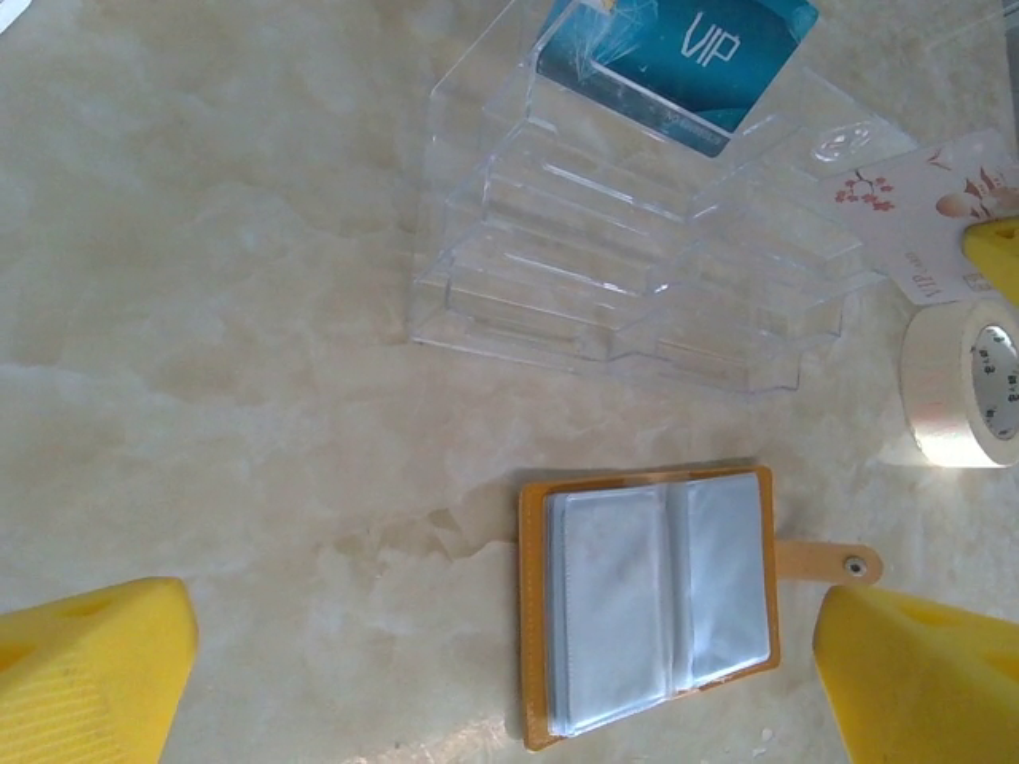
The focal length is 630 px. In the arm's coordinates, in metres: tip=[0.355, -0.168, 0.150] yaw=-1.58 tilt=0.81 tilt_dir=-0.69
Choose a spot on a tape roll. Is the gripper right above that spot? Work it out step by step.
Tape roll: pixel (960, 358)
Going straight down, the gripper lands at: (276, 539)
Error right in the picture ≈ 0.409 m
Error up in the picture ≈ 0.098 m
Picture right, in the arm's axes = (cos(yaw), sin(yaw)) = (cos(-1.58), sin(-1.58)) = (-0.009, -1.000)
Picture up, in the arm's axes = (-sin(yaw), cos(yaw)) = (1.000, -0.009)
Move = error right × picture right + error up × picture up = 0.409 × (-0.009, -1.000) + 0.098 × (1.000, -0.009) = (0.094, -0.410) m
New position = tip + move = (0.355, -0.168) + (0.094, -0.410) = (0.449, -0.578) m
Length of the move = √(0.094² + (-0.410)²) = 0.421 m
Lined up (within 0.02 m)? 0.421 ≥ 0.02, so no
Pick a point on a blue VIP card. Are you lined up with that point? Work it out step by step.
Blue VIP card: pixel (685, 67)
Going straight down, the gripper lands at: (276, 539)
Error right in the picture ≈ 0.100 m
Error up in the picture ≈ 0.155 m
Picture right, in the arm's axes = (cos(yaw), sin(yaw)) = (cos(-1.58), sin(-1.58)) = (-0.009, -1.000)
Picture up, in the arm's axes = (-sin(yaw), cos(yaw)) = (1.000, -0.009)
Move = error right × picture right + error up × picture up = 0.100 × (-0.009, -1.000) + 0.155 × (1.000, -0.009) = (0.154, -0.101) m
New position = tip + move = (0.355, -0.168) + (0.154, -0.101) = (0.509, -0.269) m
Length of the move = √(0.154² + (-0.101)²) = 0.184 m
Lined up (within 0.02 m)? 0.184 ≥ 0.02, so no
